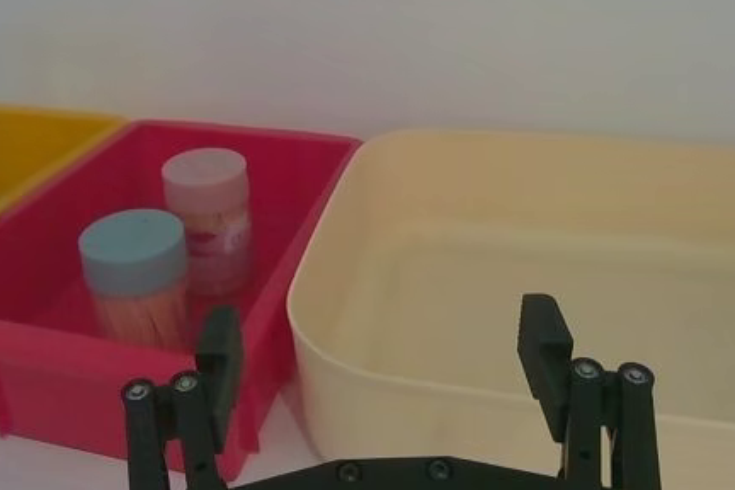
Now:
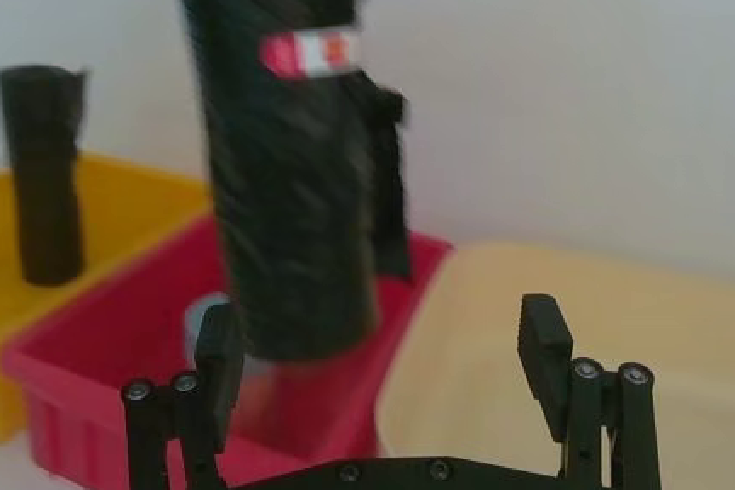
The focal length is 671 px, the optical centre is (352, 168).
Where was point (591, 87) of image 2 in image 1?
[531, 10]
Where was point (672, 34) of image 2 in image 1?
out of view
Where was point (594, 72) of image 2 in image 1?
out of view
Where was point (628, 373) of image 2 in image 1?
on the gripper
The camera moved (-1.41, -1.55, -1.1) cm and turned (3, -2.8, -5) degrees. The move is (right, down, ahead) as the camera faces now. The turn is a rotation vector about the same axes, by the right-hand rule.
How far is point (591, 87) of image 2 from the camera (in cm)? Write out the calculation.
Same point in image 1: (531, 10)
Lens distortion: small
Corrected for the turn = (531, 10) rotated by (-3, 2.8, 5) degrees = (576, 62)
Parallax in y = 62 - 87 = -25 px
Pixels from centre = 62 - 168 = -106 px
Depth = (focal length * move down - pixels from centre * move ahead) / parallax = (671 * (-1.55) - (-106) * (-1.1)) / (-25) = (-1040.05 - 116.6) / (-25) = -1156.65 / (-25) = 46.3 cm
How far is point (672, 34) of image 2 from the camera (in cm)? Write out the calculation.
Same point in image 1: out of view, so can't triangulate
Estimated depth: about 43.8 cm
